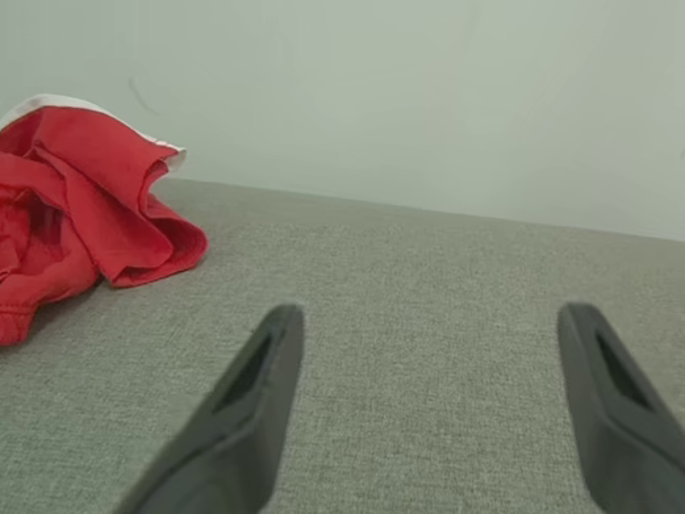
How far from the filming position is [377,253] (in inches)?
15.57

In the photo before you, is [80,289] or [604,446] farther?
[80,289]

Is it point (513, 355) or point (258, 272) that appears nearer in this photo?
point (513, 355)

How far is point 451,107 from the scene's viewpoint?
1.986ft

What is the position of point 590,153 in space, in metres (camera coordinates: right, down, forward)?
(0.241, -0.102, 0.604)

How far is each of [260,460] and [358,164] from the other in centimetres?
57.0

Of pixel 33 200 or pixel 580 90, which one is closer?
pixel 33 200

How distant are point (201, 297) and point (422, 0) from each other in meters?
0.369

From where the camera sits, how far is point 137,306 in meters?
0.331

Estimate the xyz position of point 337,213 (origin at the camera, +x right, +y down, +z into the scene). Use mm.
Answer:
(-4, -31, 452)

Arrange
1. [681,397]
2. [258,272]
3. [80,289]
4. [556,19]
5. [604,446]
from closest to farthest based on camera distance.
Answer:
1. [604,446]
2. [681,397]
3. [80,289]
4. [258,272]
5. [556,19]

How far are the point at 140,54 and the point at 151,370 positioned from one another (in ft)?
1.404

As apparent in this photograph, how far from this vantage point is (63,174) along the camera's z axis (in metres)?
0.375

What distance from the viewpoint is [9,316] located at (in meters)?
0.291

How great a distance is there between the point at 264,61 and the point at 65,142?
10.64 inches

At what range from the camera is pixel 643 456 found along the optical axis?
0.072 metres

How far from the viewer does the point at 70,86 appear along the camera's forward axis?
25.45 inches

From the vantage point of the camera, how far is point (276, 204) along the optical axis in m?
0.466

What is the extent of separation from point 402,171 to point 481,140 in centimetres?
8.3

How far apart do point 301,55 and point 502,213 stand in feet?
0.816

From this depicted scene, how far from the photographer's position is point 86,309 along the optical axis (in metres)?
0.328

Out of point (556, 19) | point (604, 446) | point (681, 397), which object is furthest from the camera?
point (556, 19)

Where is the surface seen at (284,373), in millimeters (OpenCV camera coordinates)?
(-8, 17, 95)
